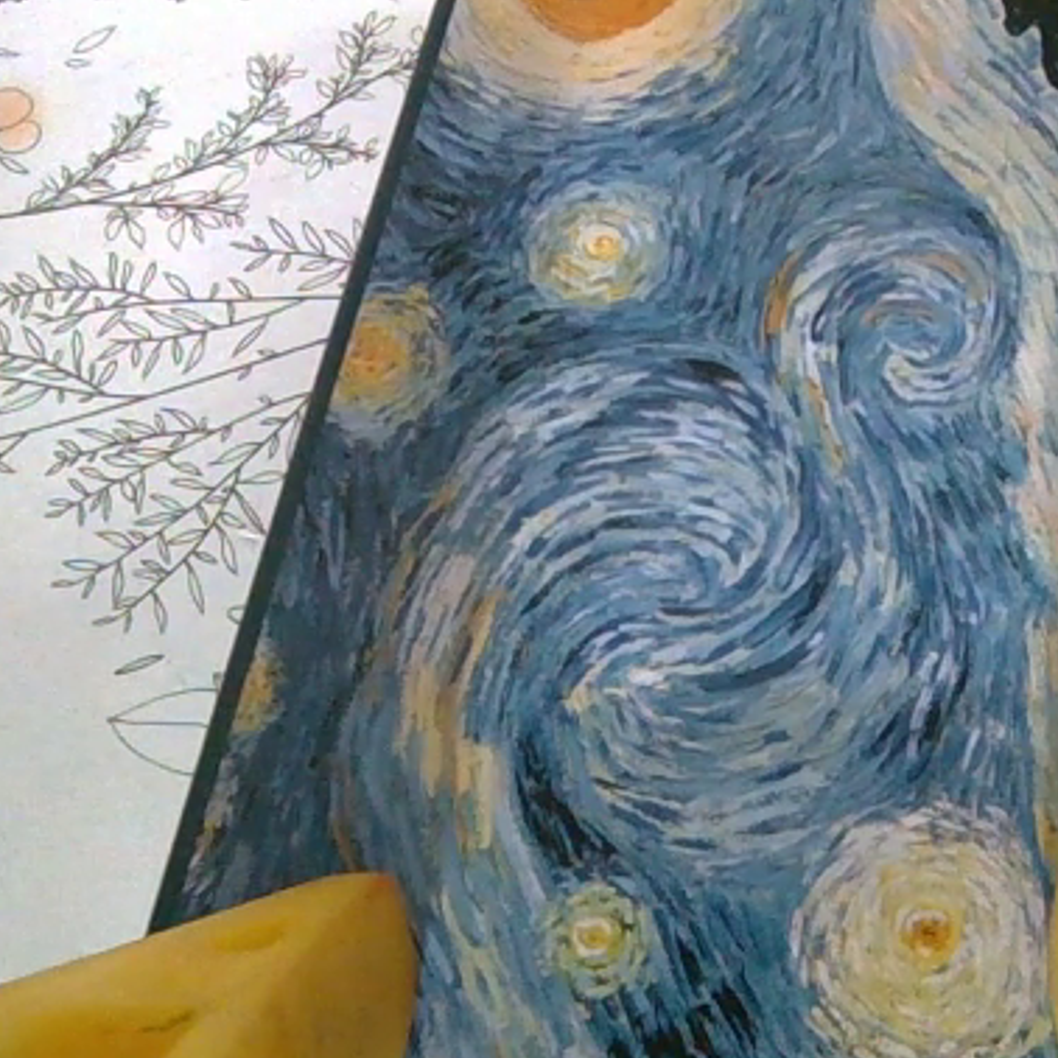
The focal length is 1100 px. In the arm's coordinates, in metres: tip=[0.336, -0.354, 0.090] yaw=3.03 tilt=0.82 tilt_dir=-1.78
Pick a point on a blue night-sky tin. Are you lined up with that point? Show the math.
Blue night-sky tin: at (866, 502)
Going straight down, the gripper lands at: (658, 934)
Error right in the picture ≈ 0.035 m
Error up in the picture ≈ 0.069 m
Picture right, in the arm's axes = (cos(yaw), sin(yaw)) = (cos(3.03), sin(3.03)) = (-0.994, 0.111)
Picture up, in the arm's axes = (-sin(yaw), cos(yaw)) = (-0.111, -0.994)
Move = error right × picture right + error up × picture up = 0.035 × (-0.994, 0.111) + 0.069 × (-0.111, -0.994) = (-0.042, -0.065) m
Goal = tip + move = (0.336, -0.354) + (-0.042, -0.065) = (0.294, -0.419) m
Length of the move = √((-0.042)² + (-0.065)²) = 0.077 m
Lined up (within 0.02 m)? 0.077 ≥ 0.02, so no
